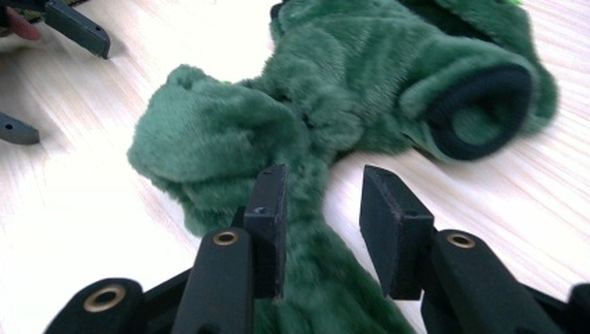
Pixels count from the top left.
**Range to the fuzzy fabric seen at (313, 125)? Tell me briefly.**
Around 0.154 metres.

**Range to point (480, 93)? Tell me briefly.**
Around 0.138 metres.

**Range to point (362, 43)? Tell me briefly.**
Around 0.156 metres.

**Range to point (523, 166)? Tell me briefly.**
Around 0.167 metres.

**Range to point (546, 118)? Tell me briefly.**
Around 0.170 metres.

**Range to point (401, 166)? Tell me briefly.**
Around 0.171 metres.

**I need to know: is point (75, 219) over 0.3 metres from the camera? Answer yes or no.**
no

